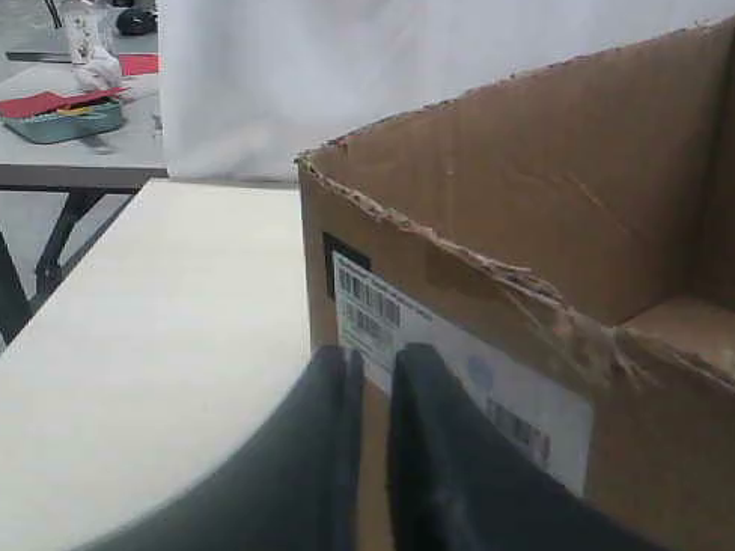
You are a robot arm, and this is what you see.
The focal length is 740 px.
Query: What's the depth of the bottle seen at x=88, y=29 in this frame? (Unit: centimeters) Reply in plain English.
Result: The distance between the lens and the bottle seen at x=88, y=29 is 102.0 centimeters.
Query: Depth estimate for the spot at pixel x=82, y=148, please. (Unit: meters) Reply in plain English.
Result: In camera coordinates, the spot at pixel x=82, y=148 has a depth of 0.800 meters.
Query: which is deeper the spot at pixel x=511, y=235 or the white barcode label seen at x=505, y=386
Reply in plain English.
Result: Measured from the camera, the farther of the spot at pixel x=511, y=235 and the white barcode label seen at x=505, y=386 is the spot at pixel x=511, y=235.
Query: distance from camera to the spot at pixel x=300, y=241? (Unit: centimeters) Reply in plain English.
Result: The estimated depth of the spot at pixel x=300, y=241 from the camera is 60.2 centimeters.
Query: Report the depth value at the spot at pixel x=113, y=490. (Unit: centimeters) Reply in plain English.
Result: Along the camera's viewing axis, the spot at pixel x=113, y=490 is 38.0 centimeters out.
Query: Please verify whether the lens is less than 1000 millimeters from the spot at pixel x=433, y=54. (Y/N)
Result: Y
